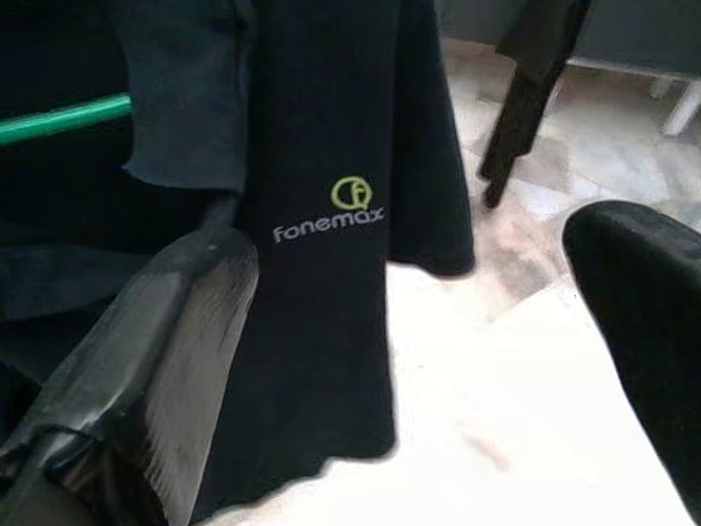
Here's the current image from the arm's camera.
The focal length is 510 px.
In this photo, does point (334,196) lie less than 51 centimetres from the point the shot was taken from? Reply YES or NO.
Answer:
YES.
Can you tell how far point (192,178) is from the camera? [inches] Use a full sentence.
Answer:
Along the camera's viewing axis, point (192,178) is 8.0 inches out.
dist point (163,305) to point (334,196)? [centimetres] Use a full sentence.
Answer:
Going straight from point (163,305) to point (334,196) covers 22.3 centimetres.
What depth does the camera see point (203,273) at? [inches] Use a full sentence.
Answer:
The distance between the lens and point (203,273) is 2.9 inches.
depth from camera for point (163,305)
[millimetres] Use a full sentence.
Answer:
Point (163,305) is at a depth of 65 millimetres.
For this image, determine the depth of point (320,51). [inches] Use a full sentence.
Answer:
Measured from the camera, point (320,51) is 8.8 inches away.
